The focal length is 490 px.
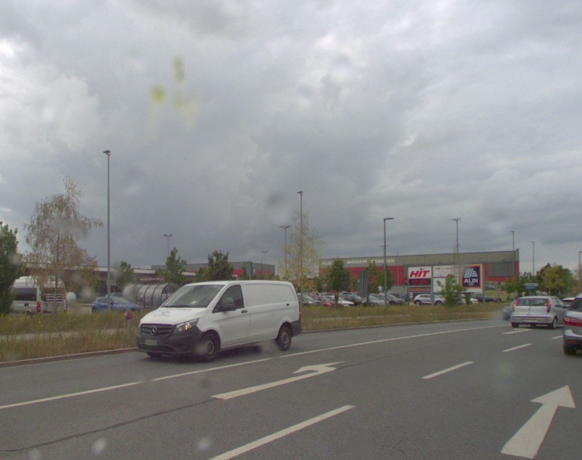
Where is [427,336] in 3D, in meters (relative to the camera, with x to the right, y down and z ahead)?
(4.50, 3.69, 18.36)

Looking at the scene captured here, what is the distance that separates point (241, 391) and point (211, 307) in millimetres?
4284

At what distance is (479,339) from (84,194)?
15.6 m

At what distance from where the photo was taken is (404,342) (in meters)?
15.8

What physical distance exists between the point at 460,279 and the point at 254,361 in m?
47.9

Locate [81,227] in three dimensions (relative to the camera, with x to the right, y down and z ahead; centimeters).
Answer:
(-873, -22, 1907)

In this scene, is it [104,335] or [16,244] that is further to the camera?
[16,244]

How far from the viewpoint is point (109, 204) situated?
28.9m

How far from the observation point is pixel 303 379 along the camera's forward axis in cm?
838

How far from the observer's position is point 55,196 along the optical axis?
20.3m

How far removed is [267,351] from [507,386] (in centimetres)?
565

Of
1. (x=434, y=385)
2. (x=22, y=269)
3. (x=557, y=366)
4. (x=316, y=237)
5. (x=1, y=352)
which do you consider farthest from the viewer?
(x=316, y=237)

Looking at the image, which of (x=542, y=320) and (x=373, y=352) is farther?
(x=542, y=320)

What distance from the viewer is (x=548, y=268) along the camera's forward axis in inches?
2699

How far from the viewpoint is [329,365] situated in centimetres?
1018

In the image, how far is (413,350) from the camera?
1334cm

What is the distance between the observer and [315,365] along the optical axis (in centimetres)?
1011

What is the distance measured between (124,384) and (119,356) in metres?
3.98

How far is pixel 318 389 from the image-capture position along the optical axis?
7.59 metres

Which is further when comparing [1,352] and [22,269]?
[22,269]

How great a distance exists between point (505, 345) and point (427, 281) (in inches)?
1685

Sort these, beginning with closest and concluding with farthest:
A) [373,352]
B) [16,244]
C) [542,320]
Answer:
[373,352]
[16,244]
[542,320]

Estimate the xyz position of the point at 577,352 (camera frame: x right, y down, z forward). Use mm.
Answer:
(6897, 3118, 14220)
